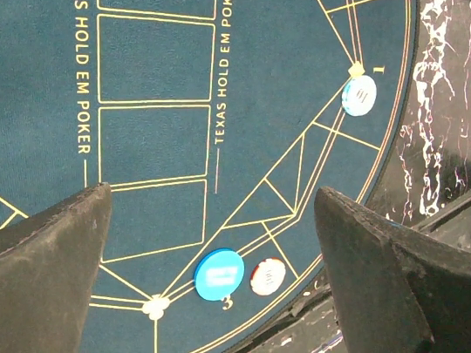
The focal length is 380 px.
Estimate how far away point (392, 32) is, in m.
0.386
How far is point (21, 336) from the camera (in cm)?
8.2
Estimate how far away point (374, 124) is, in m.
0.405
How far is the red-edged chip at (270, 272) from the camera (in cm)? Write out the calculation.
Physical size ≈ 4.2 cm
Opposite edges: (256, 294), (279, 259)
Apparent size = √((279 - 256)² + (294 - 259)²) = 42 px
Distance = focal length · physical size / apparent size = 380 · 4.2 / 42 = 38.0 cm
